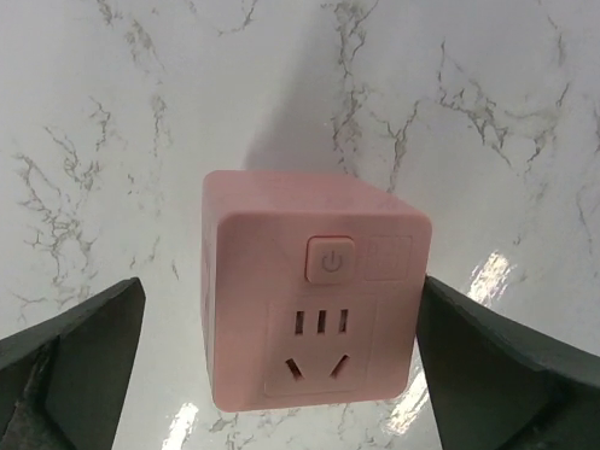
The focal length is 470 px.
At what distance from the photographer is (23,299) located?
0.774 ft

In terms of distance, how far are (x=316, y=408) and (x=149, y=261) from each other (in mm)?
104

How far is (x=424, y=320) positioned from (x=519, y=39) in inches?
4.19

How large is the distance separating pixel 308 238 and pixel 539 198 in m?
0.108

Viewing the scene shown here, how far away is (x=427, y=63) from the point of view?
17.6 cm

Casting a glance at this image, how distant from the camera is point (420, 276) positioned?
12.9 cm

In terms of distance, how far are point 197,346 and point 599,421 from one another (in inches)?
7.34

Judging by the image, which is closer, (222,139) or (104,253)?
(222,139)

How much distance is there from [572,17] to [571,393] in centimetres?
14.5

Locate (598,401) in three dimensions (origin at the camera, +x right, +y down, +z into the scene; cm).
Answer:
(4.0, 2.3, 6.4)

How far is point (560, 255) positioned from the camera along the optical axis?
7.28 inches

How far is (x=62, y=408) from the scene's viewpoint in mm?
94

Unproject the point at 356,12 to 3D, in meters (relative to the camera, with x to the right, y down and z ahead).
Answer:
(0.021, -0.078, 0.176)

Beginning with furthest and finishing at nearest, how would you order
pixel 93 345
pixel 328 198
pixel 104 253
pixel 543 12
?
1. pixel 104 253
2. pixel 543 12
3. pixel 328 198
4. pixel 93 345

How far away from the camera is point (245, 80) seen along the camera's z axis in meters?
0.189

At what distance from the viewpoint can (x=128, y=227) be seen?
0.705 ft

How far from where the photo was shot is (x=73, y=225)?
0.220 m

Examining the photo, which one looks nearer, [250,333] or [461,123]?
[250,333]

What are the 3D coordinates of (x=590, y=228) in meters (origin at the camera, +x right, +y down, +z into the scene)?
(0.109, 0.001, 0.181)

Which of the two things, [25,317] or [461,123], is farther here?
[25,317]

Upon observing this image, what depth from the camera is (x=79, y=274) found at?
0.742 feet

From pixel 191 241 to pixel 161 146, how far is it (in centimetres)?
4.4

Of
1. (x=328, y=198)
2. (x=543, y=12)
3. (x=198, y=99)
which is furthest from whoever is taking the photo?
(x=198, y=99)
